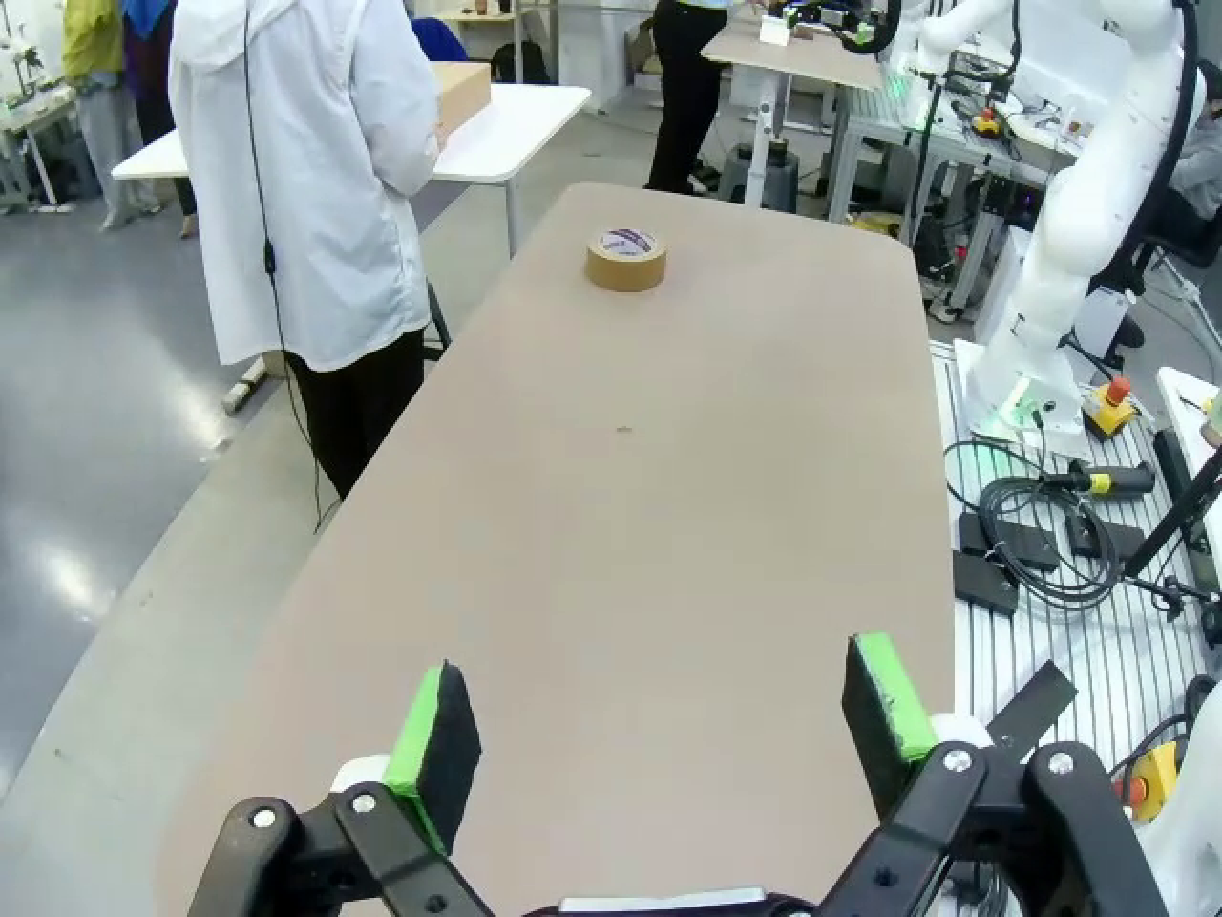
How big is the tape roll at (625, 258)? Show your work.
Actual size ≈ 10.5 cm
Edges: (587, 259), (665, 259)
Size in pixels = 665 − 587 = 78 px
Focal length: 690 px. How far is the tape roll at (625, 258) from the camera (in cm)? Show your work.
Distance = focal length × actual size / size in pixels = 690 × 10.5 / 78 = 92.9 cm
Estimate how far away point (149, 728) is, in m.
1.29
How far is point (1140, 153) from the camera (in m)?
0.63
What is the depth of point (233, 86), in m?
0.72
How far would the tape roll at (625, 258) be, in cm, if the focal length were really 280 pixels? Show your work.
Distance = focal length × actual size / size in pixels = 280 × 10.5 / 78 = 37.7 cm
